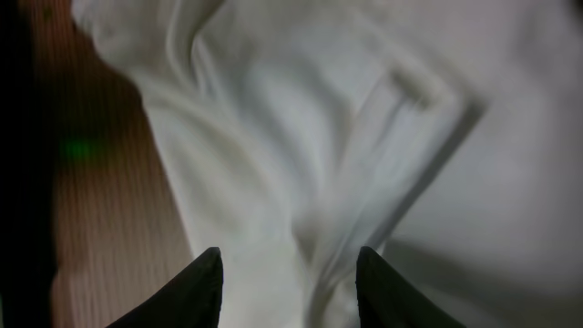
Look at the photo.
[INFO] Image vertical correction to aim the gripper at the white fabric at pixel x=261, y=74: Up
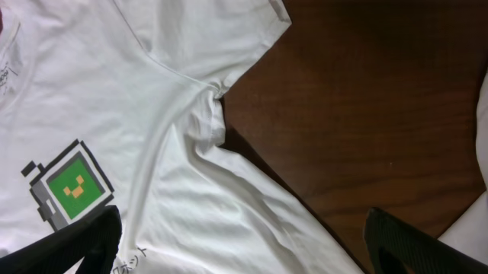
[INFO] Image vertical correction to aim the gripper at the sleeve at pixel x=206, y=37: Up
